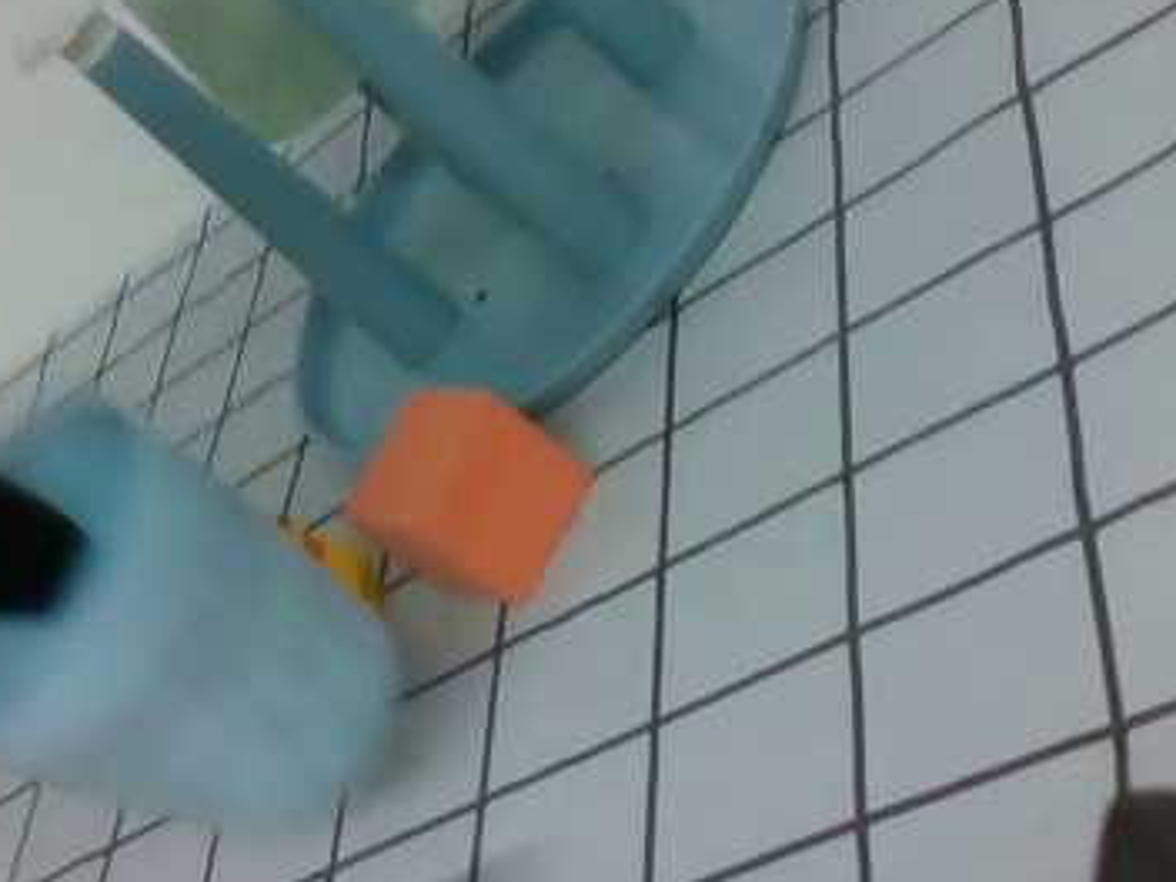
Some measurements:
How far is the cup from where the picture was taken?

About 34.7 centimetres

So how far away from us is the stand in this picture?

About 48.3 centimetres

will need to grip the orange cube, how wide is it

About 4.4 centimetres

